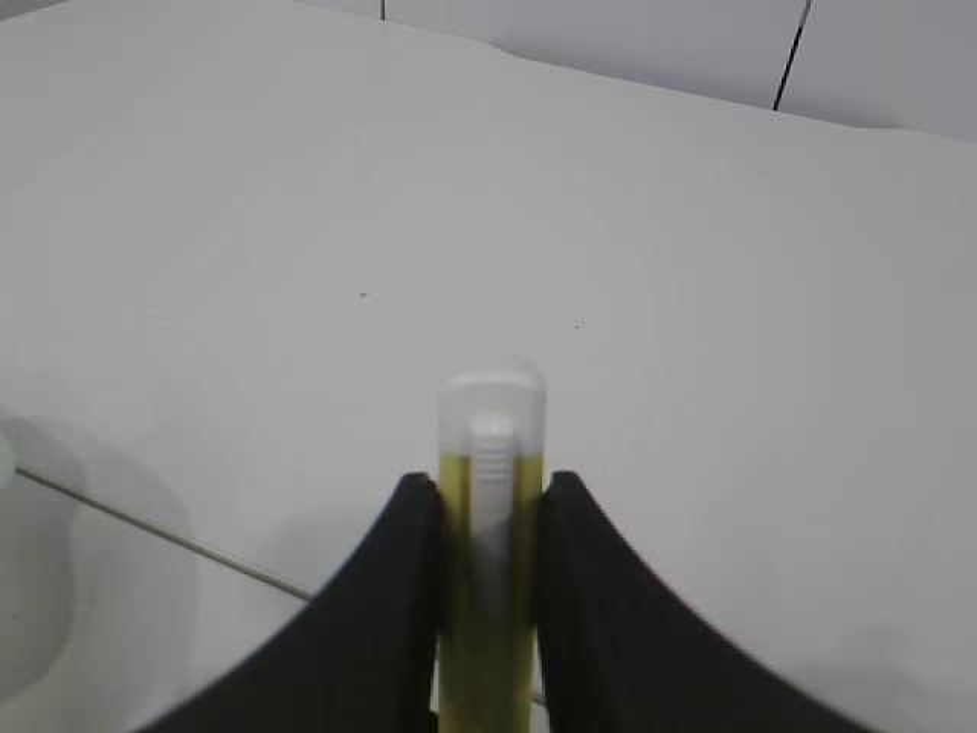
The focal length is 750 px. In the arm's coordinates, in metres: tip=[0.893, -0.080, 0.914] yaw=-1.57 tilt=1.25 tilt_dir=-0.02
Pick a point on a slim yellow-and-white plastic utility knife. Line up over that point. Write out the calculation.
Slim yellow-and-white plastic utility knife: pixel (490, 458)
Spot straight below the gripper: (484, 494)
Gap right in the picture ≈ 0.000 m
Gap up in the picture ≈ -0.004 m
Picture right, in the arm's axes = (cos(yaw), sin(yaw)) = (cos(-1.57), sin(-1.57)) = (0.001, -1.000)
Picture up, in the arm's axes = (-sin(yaw), cos(yaw)) = (1.000, 0.001)
Move = gap right · picture right + gap up · picture up = 0.000 · (0.001, -1.000) + (-0.004) · (1.000, 0.001) = (-0.004, 0.000) m
Target = tip + move = (0.893, -0.080) + (-0.004, 0.000) = (0.889, -0.080) m
Distance to move = √((-0.004)² + 0.000²) = 0.004 m
Lined up before moving (within 0.02 m)? 0.004 < 0.02, so yes
